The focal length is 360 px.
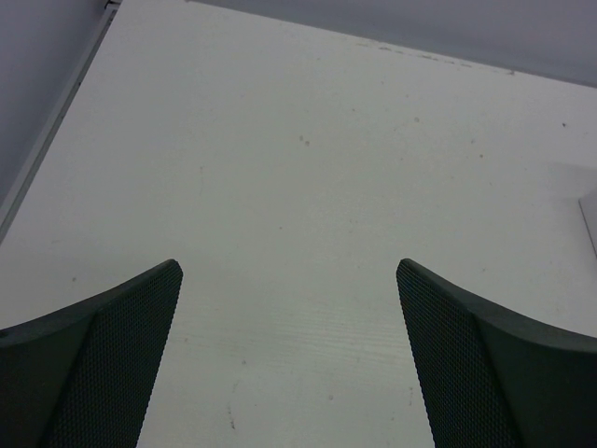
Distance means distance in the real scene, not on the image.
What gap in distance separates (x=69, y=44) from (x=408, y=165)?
50.5 centimetres

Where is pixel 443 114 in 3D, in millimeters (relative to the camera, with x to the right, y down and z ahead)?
(214, -173, 556)

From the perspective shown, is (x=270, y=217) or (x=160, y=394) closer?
(x=160, y=394)

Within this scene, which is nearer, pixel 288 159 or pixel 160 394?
pixel 160 394

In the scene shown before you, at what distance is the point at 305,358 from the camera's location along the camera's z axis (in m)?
0.369

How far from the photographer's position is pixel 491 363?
0.080 meters

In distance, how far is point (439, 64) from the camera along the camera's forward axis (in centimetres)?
60.8

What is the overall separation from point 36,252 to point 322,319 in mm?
305

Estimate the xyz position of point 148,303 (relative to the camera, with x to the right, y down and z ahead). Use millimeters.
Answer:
(-52, 26, 122)

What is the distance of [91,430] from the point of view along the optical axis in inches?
3.49

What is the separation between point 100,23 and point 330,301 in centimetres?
53.4

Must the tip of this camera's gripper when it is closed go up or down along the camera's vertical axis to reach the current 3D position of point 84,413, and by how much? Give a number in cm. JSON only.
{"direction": "down", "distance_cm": 2.0}

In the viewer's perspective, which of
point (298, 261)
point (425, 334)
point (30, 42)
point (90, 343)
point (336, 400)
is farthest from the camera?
point (30, 42)

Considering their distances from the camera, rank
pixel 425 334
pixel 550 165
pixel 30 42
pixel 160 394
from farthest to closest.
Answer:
pixel 550 165 > pixel 30 42 > pixel 160 394 > pixel 425 334

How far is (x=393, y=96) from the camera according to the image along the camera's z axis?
55.5 cm

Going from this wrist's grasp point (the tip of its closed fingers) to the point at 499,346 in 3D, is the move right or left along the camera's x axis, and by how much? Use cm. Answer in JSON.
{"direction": "right", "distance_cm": 4.9}

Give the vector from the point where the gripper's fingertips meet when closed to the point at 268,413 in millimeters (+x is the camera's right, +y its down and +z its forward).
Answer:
(-26, 152, 194)

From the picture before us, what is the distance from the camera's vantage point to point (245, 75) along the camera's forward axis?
20.70 inches

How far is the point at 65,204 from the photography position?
0.398 meters

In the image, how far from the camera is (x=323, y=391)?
1.175 ft

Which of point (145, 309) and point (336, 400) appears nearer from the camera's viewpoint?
point (145, 309)

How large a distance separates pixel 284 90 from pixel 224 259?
0.272 meters

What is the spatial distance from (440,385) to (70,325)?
0.332 feet

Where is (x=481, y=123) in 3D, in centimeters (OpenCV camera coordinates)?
(27.6, -16.0, 56.2)

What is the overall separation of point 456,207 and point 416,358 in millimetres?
396

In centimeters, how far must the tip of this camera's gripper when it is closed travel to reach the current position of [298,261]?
26.6

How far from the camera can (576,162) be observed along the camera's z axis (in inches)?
21.97
